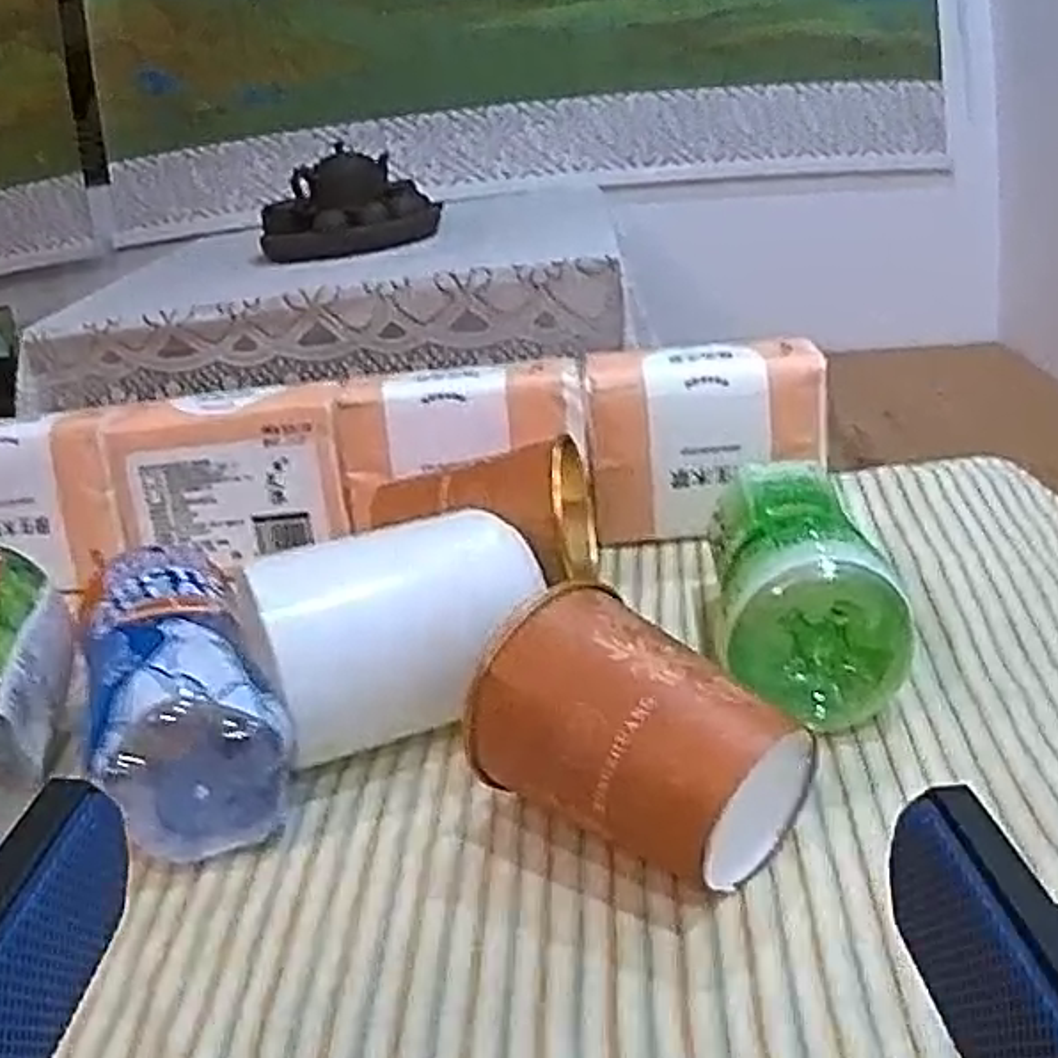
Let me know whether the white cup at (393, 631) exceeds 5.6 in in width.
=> No.
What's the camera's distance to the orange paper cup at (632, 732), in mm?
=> Roughly 288 mm from the viewpoint.
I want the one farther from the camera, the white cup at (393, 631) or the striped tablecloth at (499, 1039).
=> The white cup is the more distant one.
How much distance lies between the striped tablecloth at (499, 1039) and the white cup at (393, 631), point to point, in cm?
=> Best guess: 14.1 cm.
